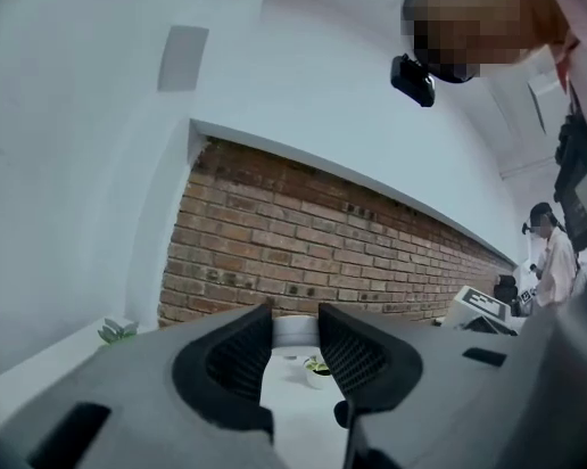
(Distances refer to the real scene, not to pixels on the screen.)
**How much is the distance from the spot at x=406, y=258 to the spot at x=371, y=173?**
about 571 mm

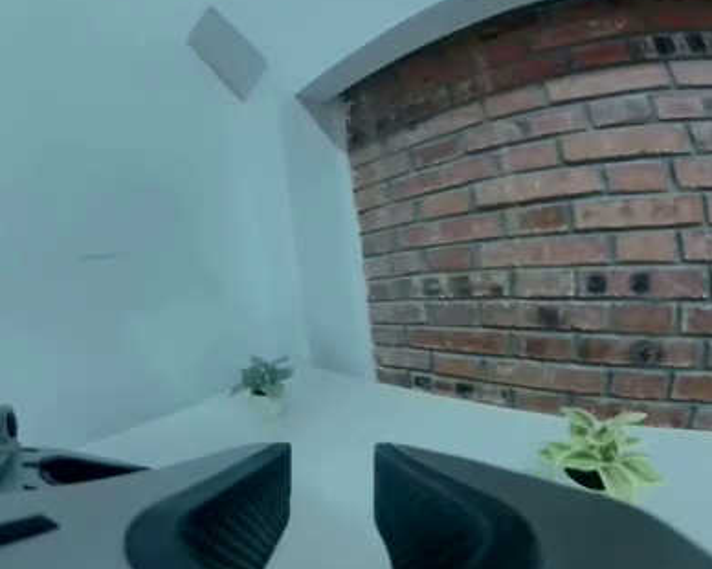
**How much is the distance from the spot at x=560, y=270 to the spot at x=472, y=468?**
about 496 mm

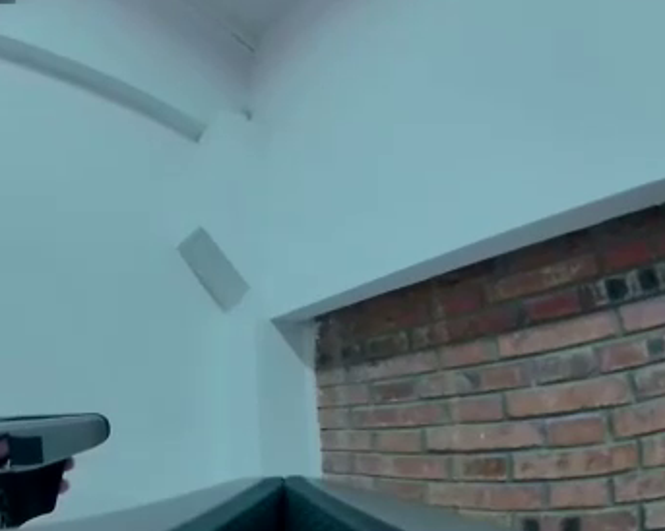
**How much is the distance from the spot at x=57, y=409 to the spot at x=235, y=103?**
about 1274 mm

